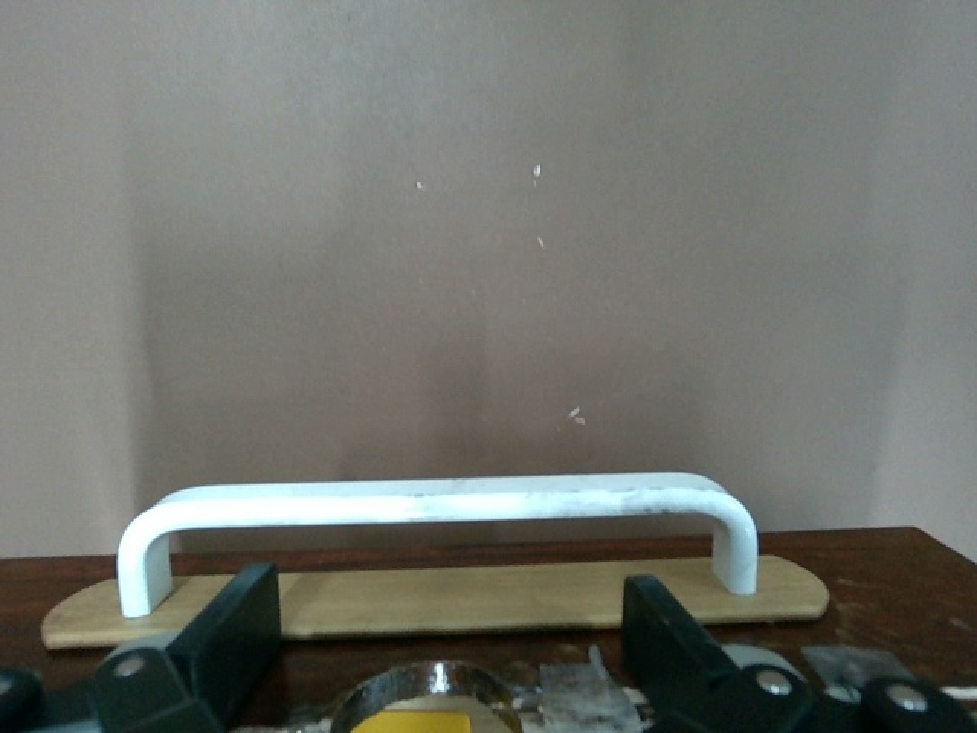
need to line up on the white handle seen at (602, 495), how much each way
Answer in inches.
right by 1.6 / up by 1.0
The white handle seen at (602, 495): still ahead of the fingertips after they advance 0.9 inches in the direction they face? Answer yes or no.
No
